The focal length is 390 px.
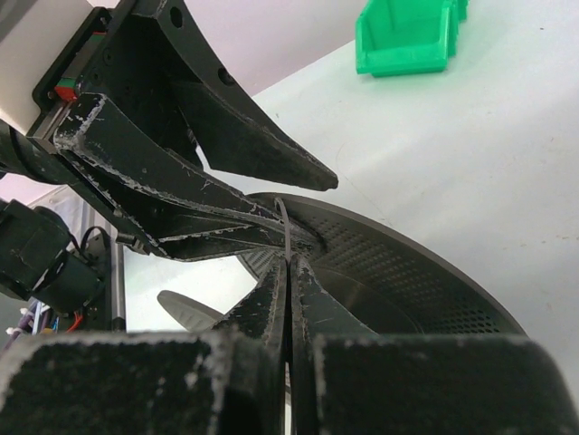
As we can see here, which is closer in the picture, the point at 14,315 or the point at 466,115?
the point at 466,115

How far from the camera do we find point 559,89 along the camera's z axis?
422 mm

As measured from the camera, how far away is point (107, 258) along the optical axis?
20.28 inches

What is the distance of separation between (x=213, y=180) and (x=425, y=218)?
272mm

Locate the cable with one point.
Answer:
(286, 223)

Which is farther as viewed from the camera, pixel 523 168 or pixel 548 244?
pixel 523 168

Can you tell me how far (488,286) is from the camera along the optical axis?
31.7cm

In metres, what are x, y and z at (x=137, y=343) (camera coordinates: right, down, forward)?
(-0.013, 0.011, 0.034)

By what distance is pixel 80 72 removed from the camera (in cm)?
13.5

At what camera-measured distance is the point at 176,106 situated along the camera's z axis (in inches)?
7.30

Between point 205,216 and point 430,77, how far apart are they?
0.444 meters

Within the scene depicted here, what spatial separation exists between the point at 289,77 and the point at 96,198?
0.549 m

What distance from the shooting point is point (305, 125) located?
553 millimetres

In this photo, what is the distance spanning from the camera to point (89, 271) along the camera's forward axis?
46.9cm

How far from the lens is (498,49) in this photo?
50.1cm

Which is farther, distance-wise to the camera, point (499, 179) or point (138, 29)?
point (499, 179)

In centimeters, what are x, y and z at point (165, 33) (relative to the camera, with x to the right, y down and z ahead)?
(-4.9, -7.2, 15.2)

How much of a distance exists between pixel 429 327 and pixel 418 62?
41.0cm
